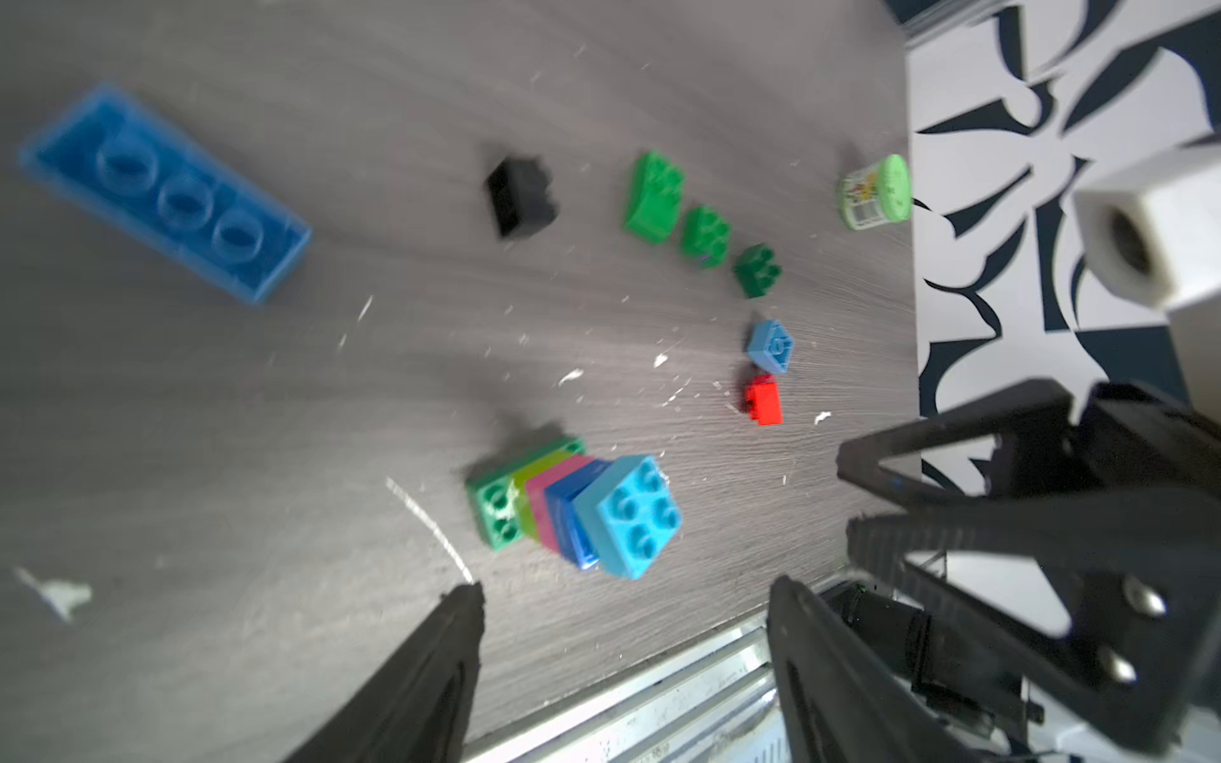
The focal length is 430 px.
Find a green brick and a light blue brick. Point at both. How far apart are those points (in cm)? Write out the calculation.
Green brick: at (655, 205), depth ~ 28.5 cm
Light blue brick: at (769, 348), depth ~ 35.7 cm
Offset across the image ~ 13.3 cm
Depth offset = 35.7 - 28.5 = 7.2 cm
Total distance = sqrt(offset across the image**2 + depth offset**2) = sqrt(13.3**2 + 7.2**2) = 15.1 cm
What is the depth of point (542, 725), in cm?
23.9
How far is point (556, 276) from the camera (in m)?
0.258
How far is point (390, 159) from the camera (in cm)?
20.4
